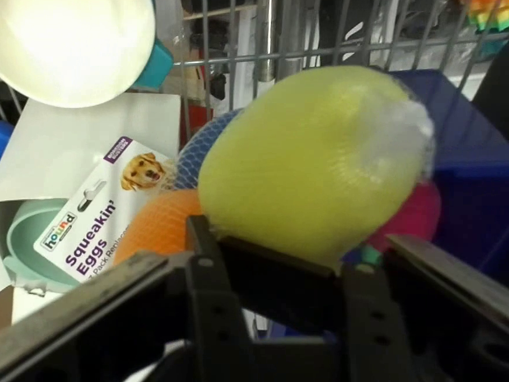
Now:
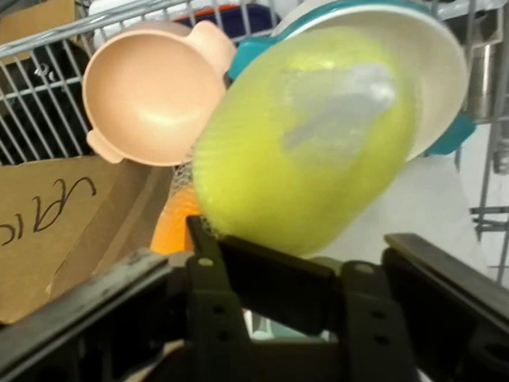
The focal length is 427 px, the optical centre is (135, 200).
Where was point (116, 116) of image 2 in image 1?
out of view
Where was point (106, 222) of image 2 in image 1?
out of view
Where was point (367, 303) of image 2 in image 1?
on the gripper
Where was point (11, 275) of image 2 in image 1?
out of view
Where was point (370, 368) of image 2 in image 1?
on the gripper
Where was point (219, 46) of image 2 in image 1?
out of view
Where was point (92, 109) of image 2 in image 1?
out of view
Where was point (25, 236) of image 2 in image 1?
out of view
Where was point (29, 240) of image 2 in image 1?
out of view
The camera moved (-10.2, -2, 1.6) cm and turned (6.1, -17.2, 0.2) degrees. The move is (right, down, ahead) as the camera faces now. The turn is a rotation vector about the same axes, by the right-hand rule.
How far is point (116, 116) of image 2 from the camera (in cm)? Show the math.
In image 1: out of view, so can't triangulate
Depth ≈ 38.5 cm
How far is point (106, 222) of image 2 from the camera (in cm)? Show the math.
In image 1: out of view, so can't triangulate
Depth ≈ 36.0 cm
